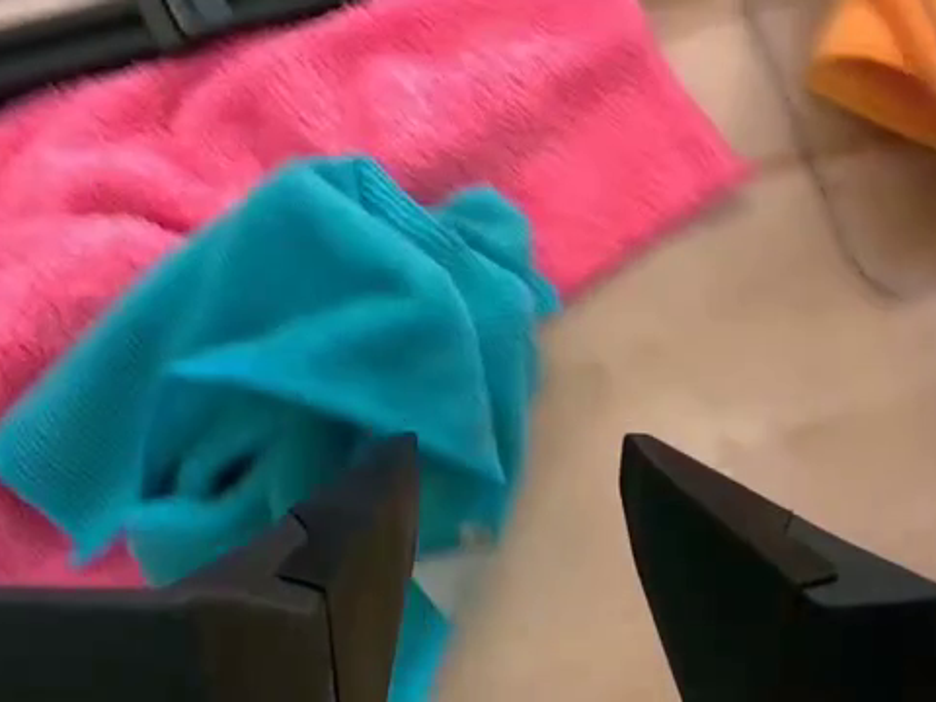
### I'm aiming for the teal towel at (311, 332): left or right from here?
[a] right
[b] left
[b]

### How far to go forward till I'm level with the teal towel at (311, 332)?
[a] 4 centimeters
[b] 2 centimeters
[c] 15 centimeters
[d] 8 centimeters
[a]

### quick check: the pink towel at (18, 291) left or right of the tool tip
[a] right
[b] left
[b]

### Looking at the wrist camera feed, what's the up/down separation between the teal towel at (311, 332) and the gripper's pointing line? A rough figure will do.
Up: 1 centimeter.

